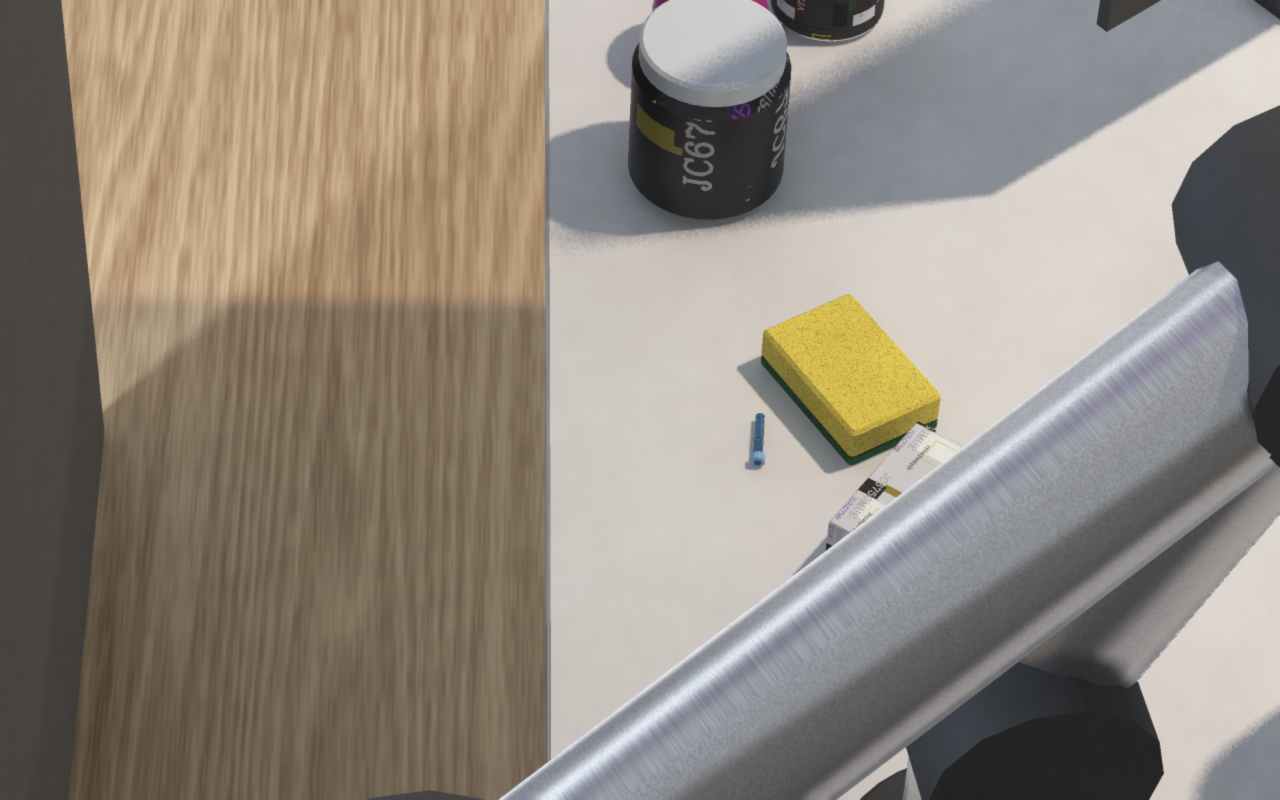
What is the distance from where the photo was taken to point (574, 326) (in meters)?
2.142

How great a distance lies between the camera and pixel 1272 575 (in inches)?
80.27

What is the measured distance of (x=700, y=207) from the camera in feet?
7.168

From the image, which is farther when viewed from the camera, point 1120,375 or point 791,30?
point 791,30

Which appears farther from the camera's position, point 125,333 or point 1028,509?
point 125,333

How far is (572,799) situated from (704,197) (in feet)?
2.180

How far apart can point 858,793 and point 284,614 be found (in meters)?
1.043

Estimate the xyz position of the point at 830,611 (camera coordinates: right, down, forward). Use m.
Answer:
(0.075, 0.084, 1.574)

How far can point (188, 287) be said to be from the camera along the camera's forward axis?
3.133 metres

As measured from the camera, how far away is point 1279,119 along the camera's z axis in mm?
1602

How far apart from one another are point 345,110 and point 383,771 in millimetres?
681

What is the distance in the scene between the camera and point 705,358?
2129 mm

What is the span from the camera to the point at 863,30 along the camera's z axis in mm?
2298

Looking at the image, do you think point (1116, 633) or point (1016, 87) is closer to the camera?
point (1116, 633)

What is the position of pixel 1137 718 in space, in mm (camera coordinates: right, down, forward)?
(213, 137, 1707)

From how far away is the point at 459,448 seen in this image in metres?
3.027

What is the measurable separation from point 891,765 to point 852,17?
522mm

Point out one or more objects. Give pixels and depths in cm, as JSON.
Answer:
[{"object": "bolt", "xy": [758, 442], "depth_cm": 208.1}]
